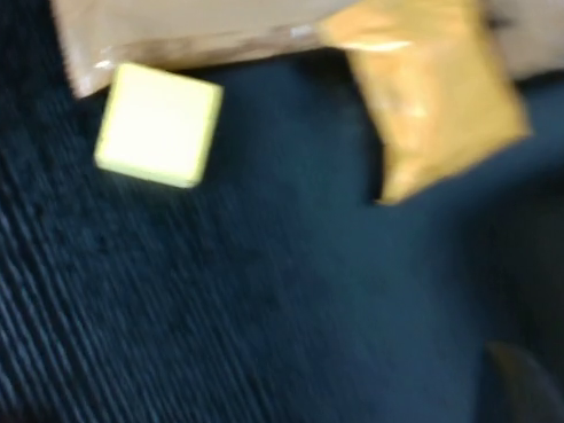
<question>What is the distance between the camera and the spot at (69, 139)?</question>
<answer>26.9 cm</answer>
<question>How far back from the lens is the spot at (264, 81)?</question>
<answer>28.8 cm</answer>
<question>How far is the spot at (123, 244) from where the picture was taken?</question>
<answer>27.2 cm</answer>
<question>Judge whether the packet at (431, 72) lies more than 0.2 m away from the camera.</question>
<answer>yep</answer>
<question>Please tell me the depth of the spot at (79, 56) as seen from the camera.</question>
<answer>26.7 cm</answer>
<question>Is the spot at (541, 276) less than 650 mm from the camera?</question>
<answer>yep</answer>
